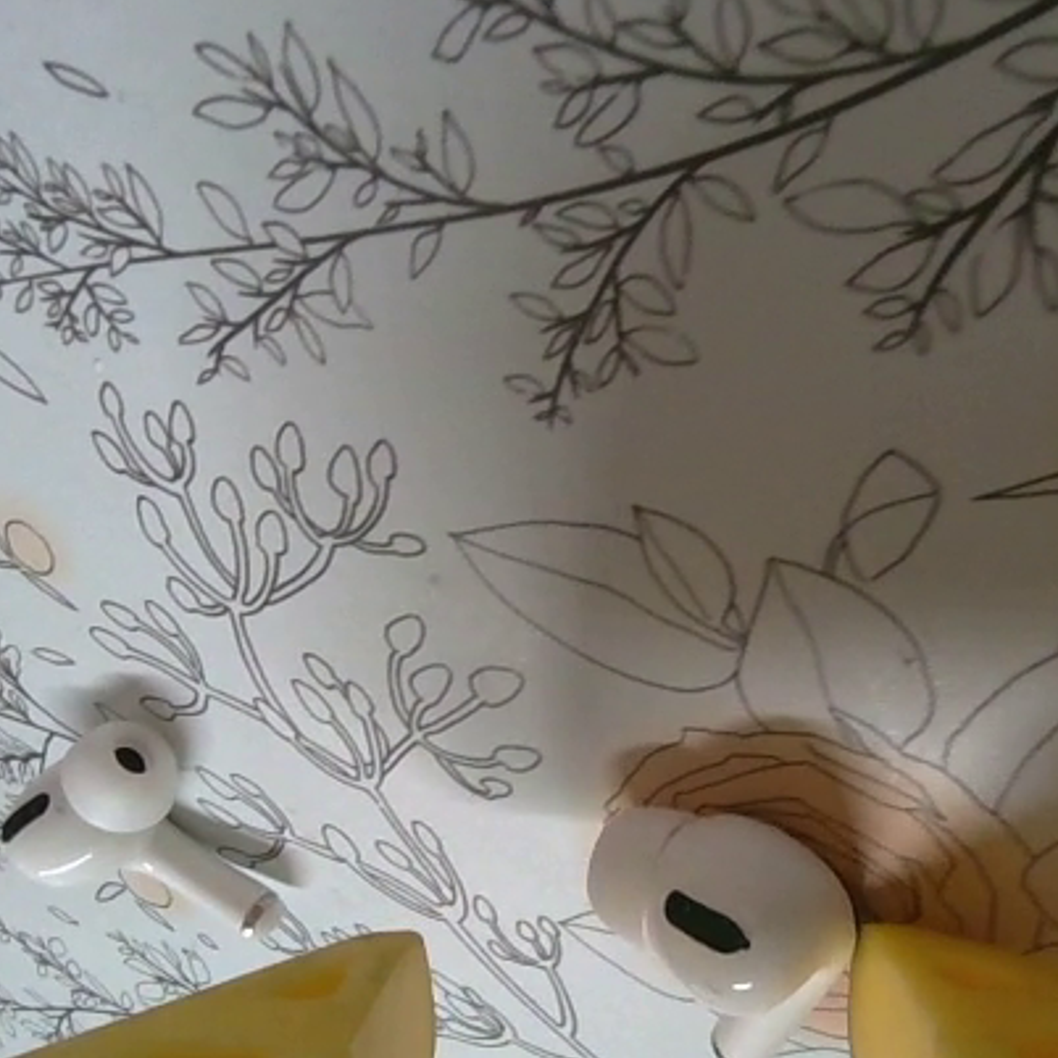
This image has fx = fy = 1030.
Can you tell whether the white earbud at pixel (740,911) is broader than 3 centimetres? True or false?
false
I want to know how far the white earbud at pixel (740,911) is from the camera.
8.4 centimetres
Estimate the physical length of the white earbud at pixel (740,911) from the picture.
2.3 centimetres
